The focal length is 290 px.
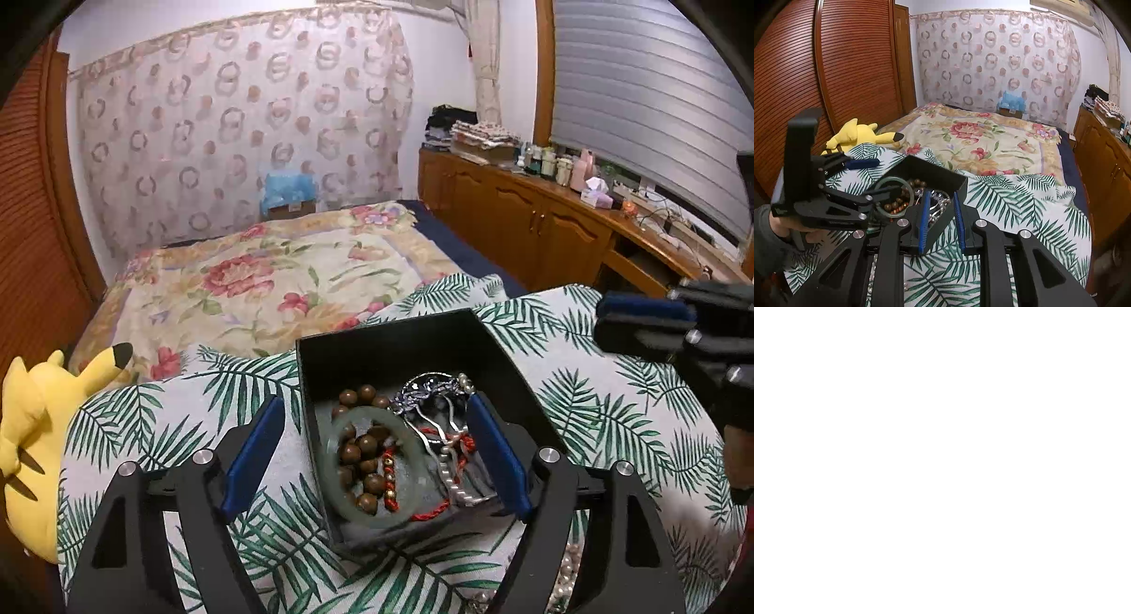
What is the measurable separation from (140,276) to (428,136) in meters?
2.02

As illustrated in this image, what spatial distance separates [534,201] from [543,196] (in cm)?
6.3

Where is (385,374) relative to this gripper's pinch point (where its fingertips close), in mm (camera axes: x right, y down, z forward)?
(7, 4, 82)

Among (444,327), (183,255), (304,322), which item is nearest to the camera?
(444,327)

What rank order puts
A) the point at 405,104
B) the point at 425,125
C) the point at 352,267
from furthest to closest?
the point at 425,125 → the point at 405,104 → the point at 352,267

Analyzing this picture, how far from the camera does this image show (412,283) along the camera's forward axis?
84.6cm

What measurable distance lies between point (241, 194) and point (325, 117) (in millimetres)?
753

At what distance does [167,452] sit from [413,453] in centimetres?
18.7

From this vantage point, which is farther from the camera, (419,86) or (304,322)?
(419,86)

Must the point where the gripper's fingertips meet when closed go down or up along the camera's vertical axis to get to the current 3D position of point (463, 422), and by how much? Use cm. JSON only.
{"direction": "down", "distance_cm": 3.4}

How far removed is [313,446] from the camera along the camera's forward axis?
13.4 centimetres

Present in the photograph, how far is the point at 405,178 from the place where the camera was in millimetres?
2000

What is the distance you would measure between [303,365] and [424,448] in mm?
96

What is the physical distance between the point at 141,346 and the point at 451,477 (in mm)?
819

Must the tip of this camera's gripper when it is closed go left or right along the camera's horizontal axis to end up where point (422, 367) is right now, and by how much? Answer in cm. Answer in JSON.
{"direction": "right", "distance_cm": 3.5}

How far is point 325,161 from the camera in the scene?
1715 mm

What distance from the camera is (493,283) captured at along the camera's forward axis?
77.3 centimetres

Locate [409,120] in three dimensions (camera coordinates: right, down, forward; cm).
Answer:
(23.2, -144.0, 171.2)

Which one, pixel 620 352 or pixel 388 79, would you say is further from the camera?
pixel 388 79

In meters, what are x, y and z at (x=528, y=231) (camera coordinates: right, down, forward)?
(0.760, -0.452, 1.269)

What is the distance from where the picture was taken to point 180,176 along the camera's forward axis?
1.35 meters

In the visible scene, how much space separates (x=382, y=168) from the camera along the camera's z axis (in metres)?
1.85

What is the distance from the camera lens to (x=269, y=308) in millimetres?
751

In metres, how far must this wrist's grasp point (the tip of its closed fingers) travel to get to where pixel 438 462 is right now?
0.07

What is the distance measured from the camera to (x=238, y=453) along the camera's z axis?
7.6 centimetres

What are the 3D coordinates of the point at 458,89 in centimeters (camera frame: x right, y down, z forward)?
(61.7, -174.5, 160.7)

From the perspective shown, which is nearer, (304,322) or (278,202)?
(304,322)
